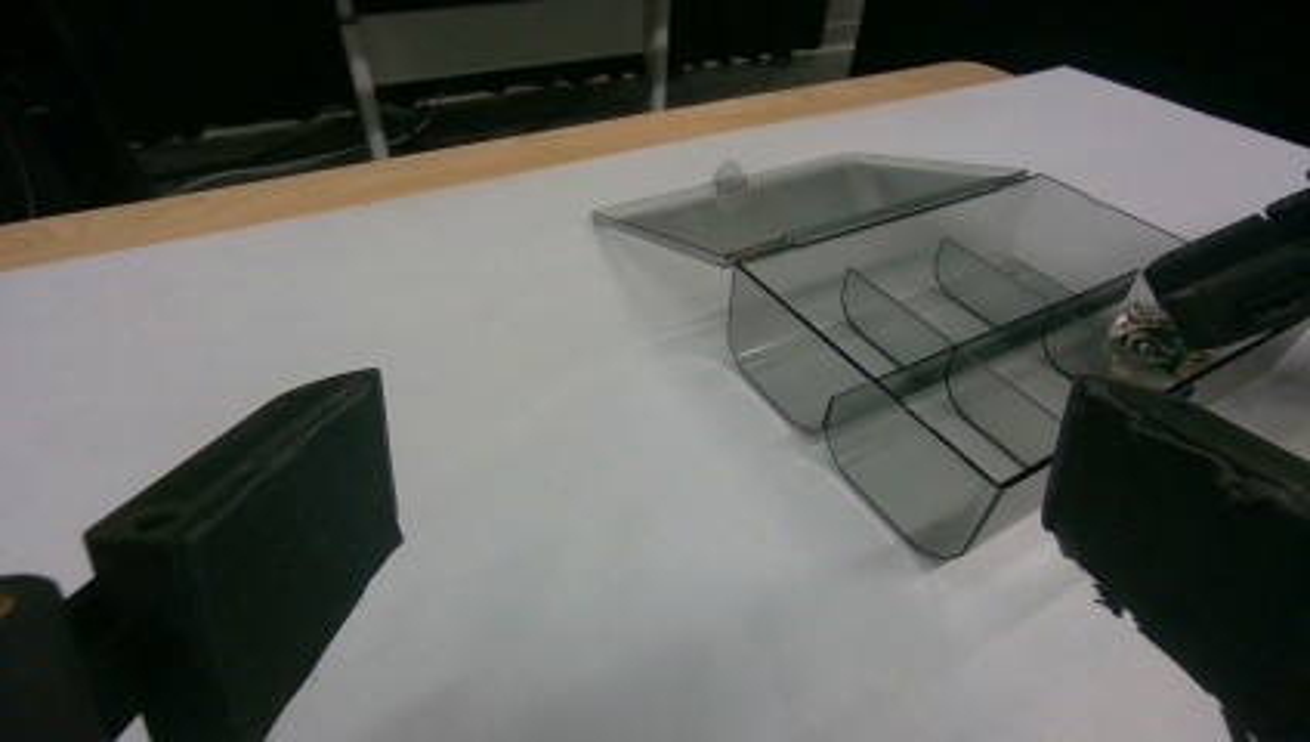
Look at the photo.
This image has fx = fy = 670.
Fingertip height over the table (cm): 10
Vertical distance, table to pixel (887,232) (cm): 4
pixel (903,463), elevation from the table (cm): 3
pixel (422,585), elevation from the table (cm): 0
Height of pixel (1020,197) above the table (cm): 3
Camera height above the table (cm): 18
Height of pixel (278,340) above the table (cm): 0
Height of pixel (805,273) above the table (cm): 3
